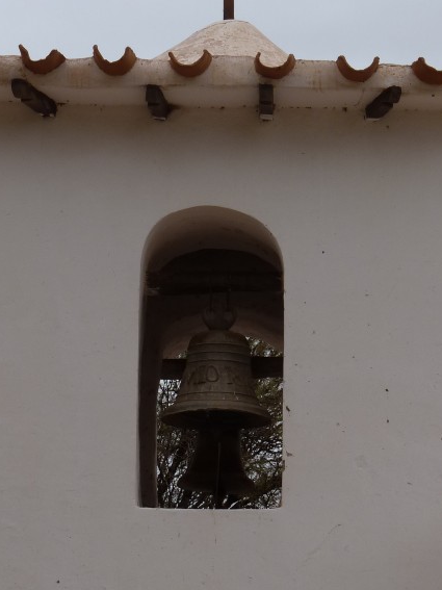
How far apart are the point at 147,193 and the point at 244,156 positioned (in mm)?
387

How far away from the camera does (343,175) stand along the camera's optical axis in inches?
191

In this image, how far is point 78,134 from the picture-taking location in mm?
4903

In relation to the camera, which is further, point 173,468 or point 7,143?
point 173,468

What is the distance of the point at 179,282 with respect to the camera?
5.50m

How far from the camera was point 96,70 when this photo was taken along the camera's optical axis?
4.72 metres

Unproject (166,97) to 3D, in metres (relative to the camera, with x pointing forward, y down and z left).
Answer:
(4.84, -0.73, 0.20)

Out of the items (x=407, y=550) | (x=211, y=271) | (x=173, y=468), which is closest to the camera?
(x=407, y=550)

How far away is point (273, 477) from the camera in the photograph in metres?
12.2

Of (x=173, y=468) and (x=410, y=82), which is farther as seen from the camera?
(x=173, y=468)

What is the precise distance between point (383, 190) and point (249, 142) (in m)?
0.53

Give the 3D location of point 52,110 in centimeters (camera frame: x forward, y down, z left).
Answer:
(489, -68, 63)

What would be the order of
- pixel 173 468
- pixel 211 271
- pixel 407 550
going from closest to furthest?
pixel 407 550 → pixel 211 271 → pixel 173 468

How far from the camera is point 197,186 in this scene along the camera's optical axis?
484 centimetres

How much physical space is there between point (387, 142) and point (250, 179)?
1.74 feet

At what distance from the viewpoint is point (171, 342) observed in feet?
20.1

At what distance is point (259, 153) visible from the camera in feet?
16.0

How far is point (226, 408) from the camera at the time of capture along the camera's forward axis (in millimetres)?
5178

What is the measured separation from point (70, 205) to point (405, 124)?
128cm

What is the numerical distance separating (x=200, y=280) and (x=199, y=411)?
22.5 inches

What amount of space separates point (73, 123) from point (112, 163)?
22 cm

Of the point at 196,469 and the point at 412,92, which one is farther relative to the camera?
the point at 196,469

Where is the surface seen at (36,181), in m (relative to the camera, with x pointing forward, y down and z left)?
(4.85, -0.42, 0.68)
